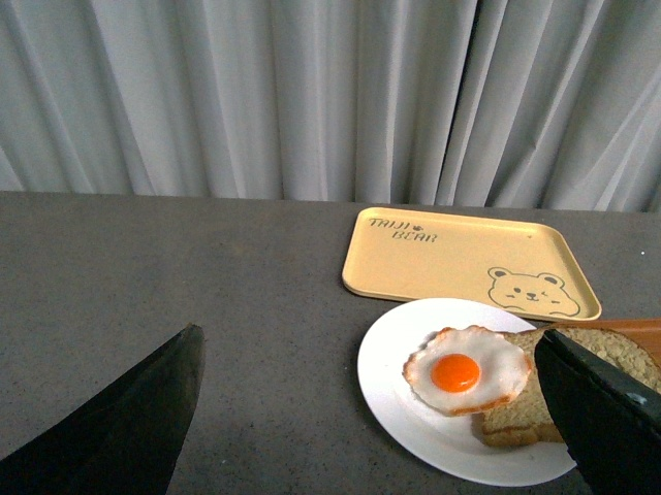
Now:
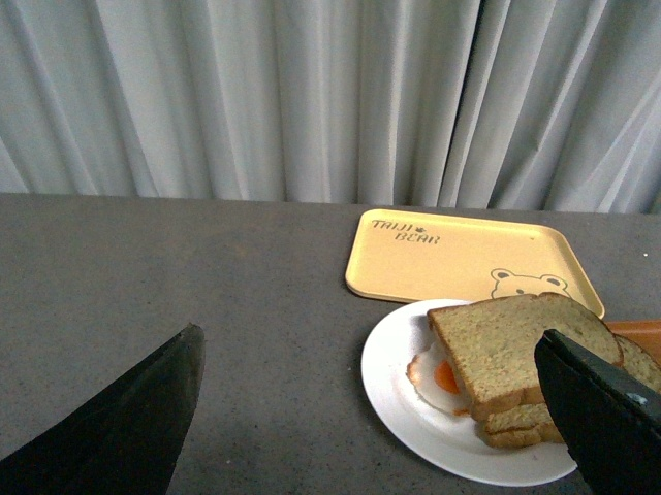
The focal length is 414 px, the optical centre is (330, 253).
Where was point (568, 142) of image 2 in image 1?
[566, 140]
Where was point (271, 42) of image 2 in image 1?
[267, 40]
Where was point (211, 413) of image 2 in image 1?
[206, 412]
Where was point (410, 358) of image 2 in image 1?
[406, 357]
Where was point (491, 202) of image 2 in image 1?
[488, 200]
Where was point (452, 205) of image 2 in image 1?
[450, 203]
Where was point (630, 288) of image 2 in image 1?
[627, 286]
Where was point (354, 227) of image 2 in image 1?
[351, 225]
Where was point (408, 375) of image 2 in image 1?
[404, 375]
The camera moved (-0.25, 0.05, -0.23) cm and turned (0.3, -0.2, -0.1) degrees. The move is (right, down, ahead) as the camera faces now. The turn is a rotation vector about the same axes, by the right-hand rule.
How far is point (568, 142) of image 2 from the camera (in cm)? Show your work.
Match in image 1: (566, 140)
Lens distortion: small
Corrected for the turn = (566, 140) rotated by (-0.3, 0.2, 0.1) degrees = (568, 143)
Shift in y = 143 - 142 = 1 px, too small to triangulate
Depth by eye ≈ 67.2 cm
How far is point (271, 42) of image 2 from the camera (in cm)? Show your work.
Match in image 1: (267, 40)
Lens distortion: small
Corrected for the turn = (267, 40) rotated by (-0.3, 0.2, 0.1) degrees = (269, 43)
Shift in x = 269 - 271 = -2 px, too small to triangulate
Depth by eye ≈ 61.5 cm
